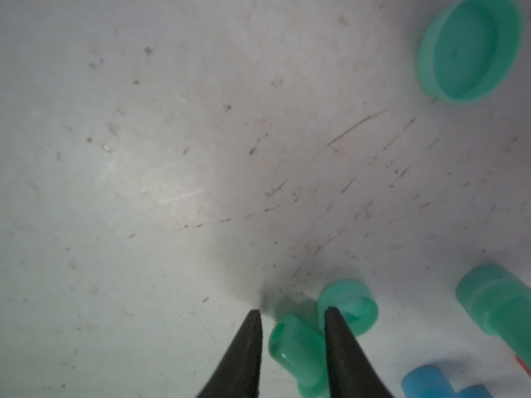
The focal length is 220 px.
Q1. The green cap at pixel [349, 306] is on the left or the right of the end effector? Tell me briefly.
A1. Right.

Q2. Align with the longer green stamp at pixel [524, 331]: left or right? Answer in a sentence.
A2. I'd say right.

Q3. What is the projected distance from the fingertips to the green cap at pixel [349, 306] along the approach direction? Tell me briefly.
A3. Approximately 0.007 meters.

